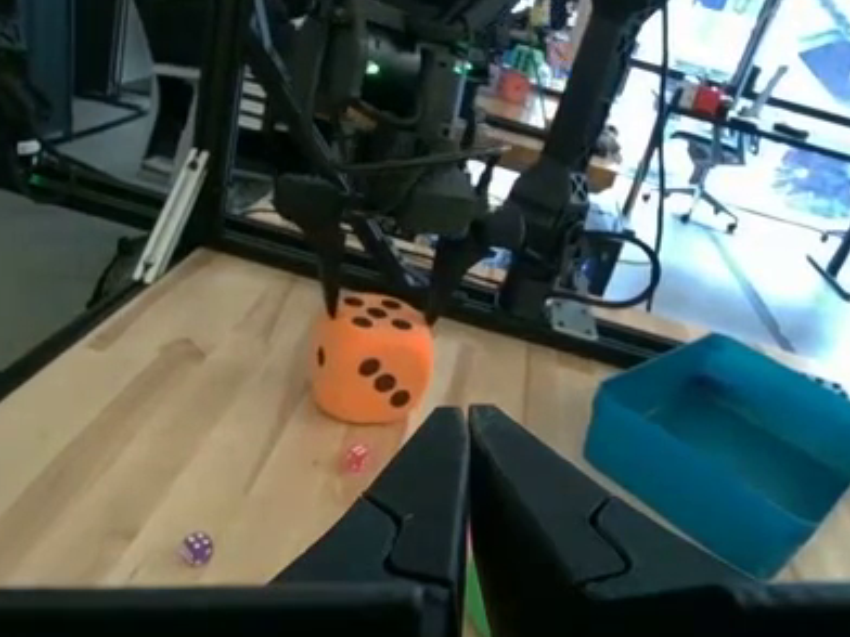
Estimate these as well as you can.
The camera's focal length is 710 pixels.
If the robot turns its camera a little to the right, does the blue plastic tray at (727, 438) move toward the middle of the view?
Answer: yes
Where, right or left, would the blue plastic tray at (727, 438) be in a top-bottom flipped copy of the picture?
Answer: right
